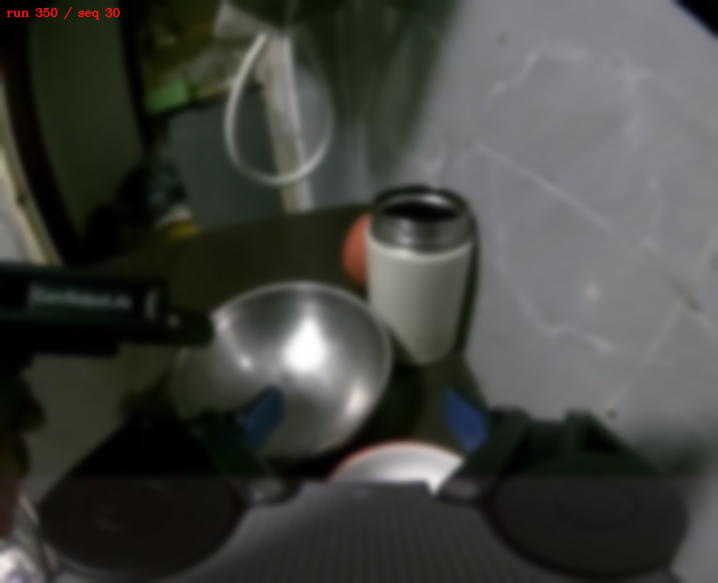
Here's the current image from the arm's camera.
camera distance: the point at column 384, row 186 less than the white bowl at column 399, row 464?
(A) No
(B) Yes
(A)
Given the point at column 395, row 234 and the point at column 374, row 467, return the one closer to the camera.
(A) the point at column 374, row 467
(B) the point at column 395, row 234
(A)
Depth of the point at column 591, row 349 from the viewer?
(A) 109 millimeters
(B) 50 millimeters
(A)
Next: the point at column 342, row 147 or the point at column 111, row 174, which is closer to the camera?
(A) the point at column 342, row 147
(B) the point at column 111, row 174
(A)
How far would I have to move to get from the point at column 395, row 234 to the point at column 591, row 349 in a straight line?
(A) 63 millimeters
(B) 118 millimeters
(B)
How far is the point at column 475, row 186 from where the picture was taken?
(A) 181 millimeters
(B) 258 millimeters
(A)
